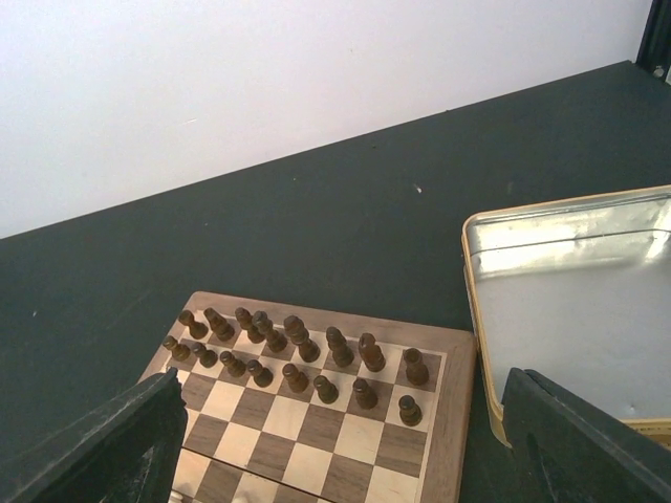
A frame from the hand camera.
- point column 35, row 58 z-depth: 51.6 centimetres.
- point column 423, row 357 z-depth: 31.9 centimetres.
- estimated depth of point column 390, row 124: 60.9 centimetres.
